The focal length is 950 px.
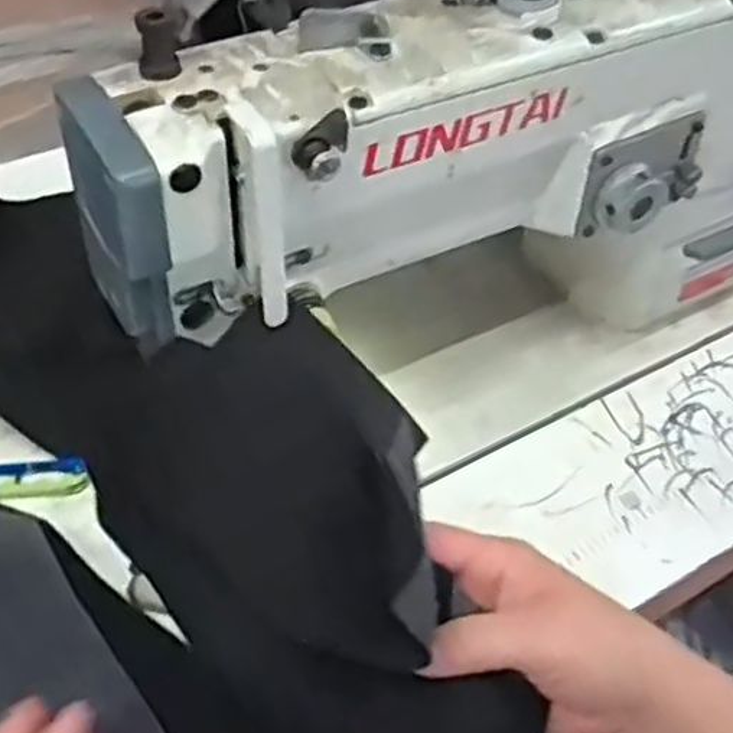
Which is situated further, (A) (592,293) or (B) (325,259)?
(A) (592,293)

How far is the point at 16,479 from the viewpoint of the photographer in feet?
1.752

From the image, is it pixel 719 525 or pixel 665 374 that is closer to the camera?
pixel 719 525

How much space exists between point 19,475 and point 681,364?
40.4 centimetres

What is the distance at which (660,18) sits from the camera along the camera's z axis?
453 millimetres

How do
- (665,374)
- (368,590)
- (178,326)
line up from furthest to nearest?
1. (665,374)
2. (178,326)
3. (368,590)

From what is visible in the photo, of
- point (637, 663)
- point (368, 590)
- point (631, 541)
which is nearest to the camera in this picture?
point (368, 590)

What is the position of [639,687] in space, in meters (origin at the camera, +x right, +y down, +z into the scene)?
(0.110, 0.128, 0.392)

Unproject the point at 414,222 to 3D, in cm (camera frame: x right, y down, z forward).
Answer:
(2.4, -7.1, 46.6)

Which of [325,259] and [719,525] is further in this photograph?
[719,525]

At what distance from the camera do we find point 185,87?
0.393 m

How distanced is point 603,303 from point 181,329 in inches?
12.14

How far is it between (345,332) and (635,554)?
0.725 feet

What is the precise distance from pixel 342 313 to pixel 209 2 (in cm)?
118.3

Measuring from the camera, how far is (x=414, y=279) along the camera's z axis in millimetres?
652

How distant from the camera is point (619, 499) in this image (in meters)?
0.539

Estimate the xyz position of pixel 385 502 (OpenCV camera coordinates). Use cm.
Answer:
(0.7, 5.1, 36.5)

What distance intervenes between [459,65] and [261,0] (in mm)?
1256

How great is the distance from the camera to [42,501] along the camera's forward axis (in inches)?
20.81

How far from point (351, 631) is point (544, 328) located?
0.320 meters

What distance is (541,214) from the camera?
512mm

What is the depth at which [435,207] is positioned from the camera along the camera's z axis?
462 millimetres

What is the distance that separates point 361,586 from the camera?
35.5 cm
